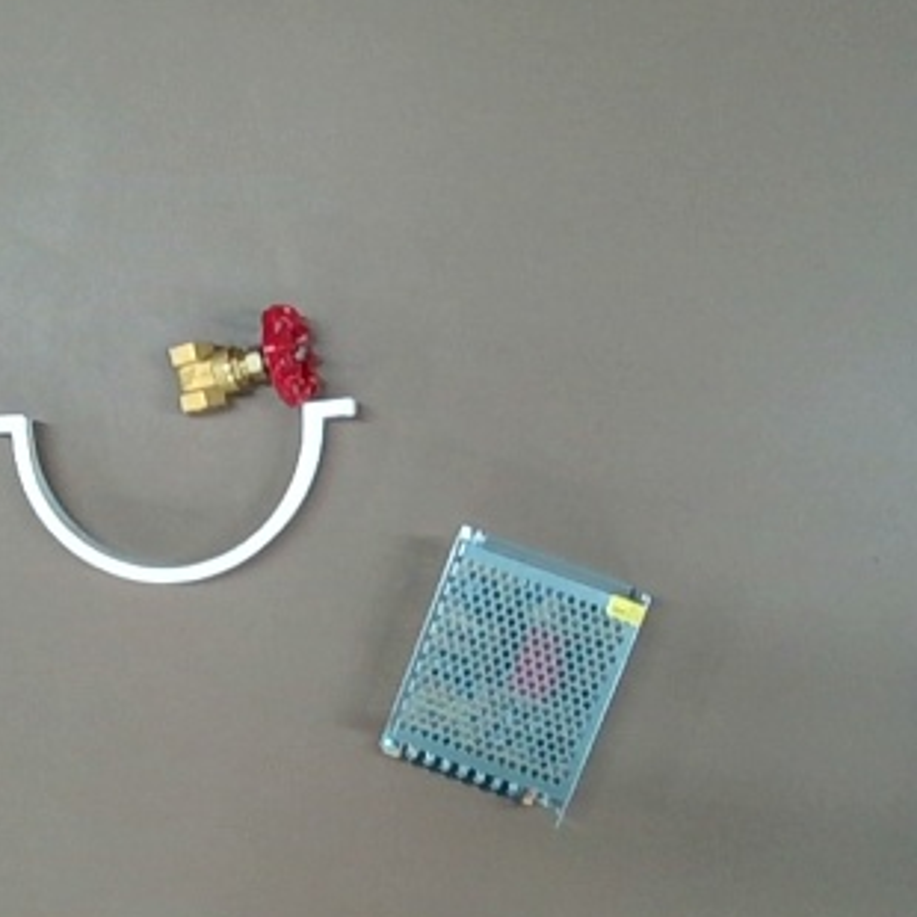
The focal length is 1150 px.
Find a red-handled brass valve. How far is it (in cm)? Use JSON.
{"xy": [211, 371], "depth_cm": 58.8}
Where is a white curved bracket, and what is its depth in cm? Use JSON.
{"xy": [329, 409], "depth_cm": 58.6}
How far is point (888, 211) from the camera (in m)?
0.578
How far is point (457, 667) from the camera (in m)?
0.589
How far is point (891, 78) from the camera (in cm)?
57.0
